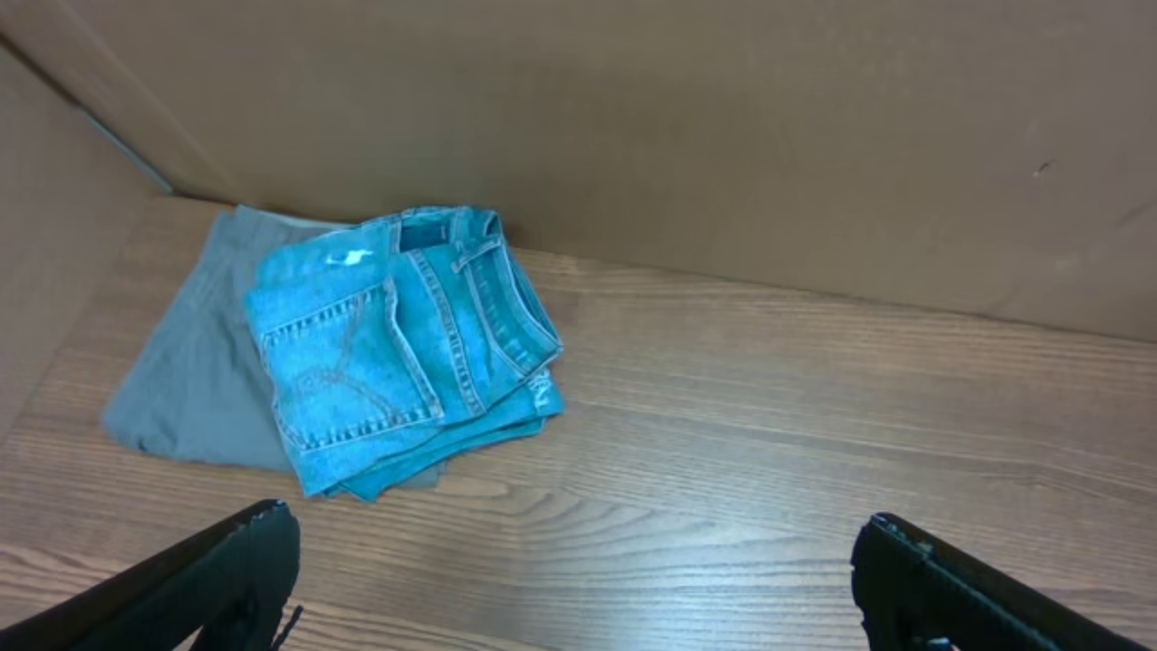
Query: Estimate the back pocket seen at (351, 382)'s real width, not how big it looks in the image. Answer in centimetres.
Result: 12.2 centimetres
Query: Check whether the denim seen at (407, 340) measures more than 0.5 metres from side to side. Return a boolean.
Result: false
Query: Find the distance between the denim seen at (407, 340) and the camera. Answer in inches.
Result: 19.5 inches
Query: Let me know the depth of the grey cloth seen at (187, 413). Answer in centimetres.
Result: 51.9 centimetres
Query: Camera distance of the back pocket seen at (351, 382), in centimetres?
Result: 49.0 centimetres
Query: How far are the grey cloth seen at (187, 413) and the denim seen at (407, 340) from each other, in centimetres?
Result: 21.7 centimetres
